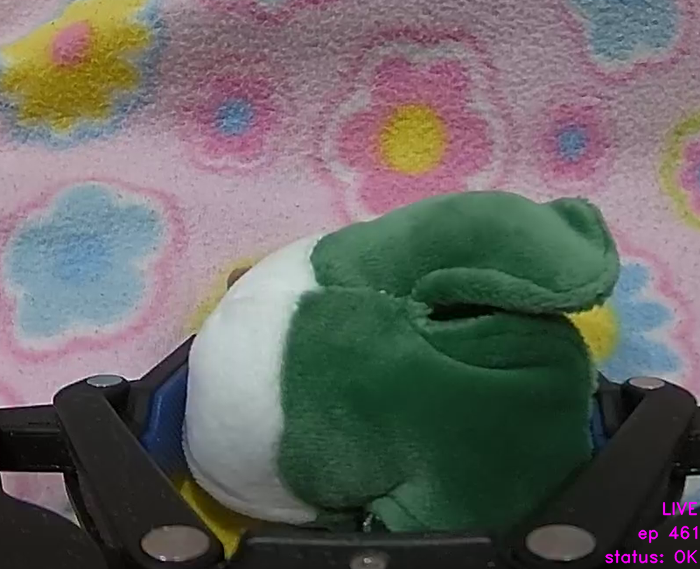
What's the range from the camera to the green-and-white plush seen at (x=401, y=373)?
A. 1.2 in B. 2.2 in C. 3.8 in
C
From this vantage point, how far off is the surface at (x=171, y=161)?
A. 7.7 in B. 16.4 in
A
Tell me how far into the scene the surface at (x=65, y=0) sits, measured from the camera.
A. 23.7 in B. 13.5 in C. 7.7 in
C
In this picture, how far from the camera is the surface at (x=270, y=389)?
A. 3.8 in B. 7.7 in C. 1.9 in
A
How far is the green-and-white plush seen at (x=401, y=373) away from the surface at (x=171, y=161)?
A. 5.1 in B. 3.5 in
A
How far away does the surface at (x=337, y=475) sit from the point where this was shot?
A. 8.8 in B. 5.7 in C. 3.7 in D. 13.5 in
C
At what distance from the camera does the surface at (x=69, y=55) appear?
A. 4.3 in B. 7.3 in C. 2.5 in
B
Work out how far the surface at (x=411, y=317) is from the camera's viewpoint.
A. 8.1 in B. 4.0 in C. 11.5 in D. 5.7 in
B
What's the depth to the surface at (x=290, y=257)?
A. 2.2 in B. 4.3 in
B
